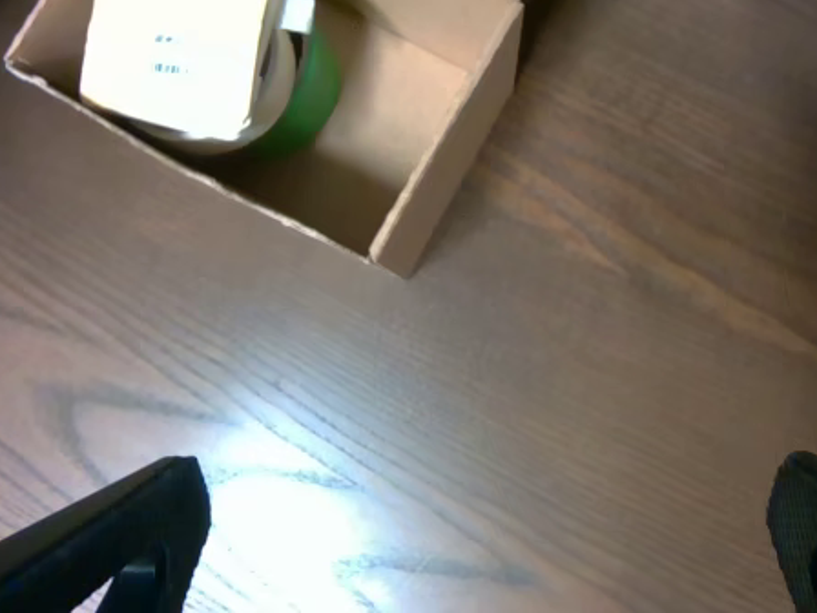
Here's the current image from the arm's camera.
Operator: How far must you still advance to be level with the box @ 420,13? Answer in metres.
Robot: 0.270m
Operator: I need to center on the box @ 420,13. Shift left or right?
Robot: left
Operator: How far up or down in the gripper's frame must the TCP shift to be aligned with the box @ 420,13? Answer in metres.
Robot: up 0.071m
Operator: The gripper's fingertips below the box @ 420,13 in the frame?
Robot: yes
